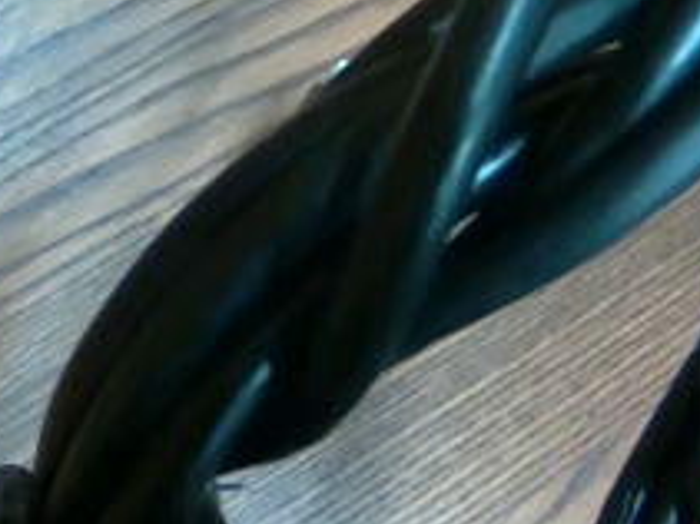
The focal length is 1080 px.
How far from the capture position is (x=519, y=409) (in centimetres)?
28.2

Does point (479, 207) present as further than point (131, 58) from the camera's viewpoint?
No

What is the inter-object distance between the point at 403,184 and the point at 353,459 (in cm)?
19.4

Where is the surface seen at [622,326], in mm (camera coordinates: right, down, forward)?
(65, 15, 294)

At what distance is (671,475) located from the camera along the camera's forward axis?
0.132 metres

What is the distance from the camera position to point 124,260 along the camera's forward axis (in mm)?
238

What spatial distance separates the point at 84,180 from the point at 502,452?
122 mm

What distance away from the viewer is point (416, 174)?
0.254 feet

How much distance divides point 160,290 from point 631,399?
0.230 m

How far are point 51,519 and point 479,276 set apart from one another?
0.037m

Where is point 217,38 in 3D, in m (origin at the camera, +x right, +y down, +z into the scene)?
(-0.031, -0.052, 0.245)

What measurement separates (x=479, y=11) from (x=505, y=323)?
205 mm

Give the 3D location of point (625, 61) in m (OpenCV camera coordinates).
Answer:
(0.019, -0.015, 0.082)

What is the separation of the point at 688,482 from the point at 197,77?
0.486 ft

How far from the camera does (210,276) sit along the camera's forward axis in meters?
0.082

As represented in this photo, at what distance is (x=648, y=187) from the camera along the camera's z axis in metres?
0.082

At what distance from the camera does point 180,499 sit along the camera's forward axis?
8.3 cm

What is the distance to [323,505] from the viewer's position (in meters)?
0.261

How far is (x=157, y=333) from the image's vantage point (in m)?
0.082
